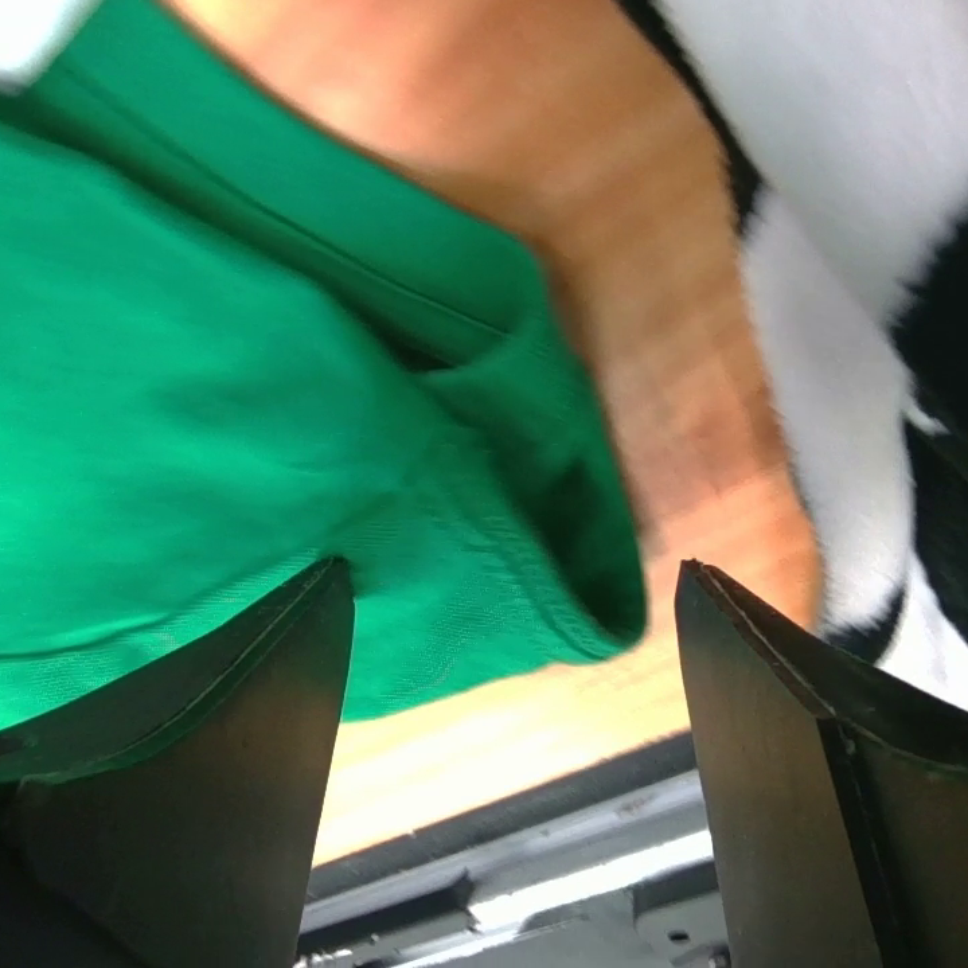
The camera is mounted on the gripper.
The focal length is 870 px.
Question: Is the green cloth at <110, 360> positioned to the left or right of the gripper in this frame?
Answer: Left!

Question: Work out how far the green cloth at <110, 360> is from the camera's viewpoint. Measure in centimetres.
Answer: I'd say 16.2 cm.

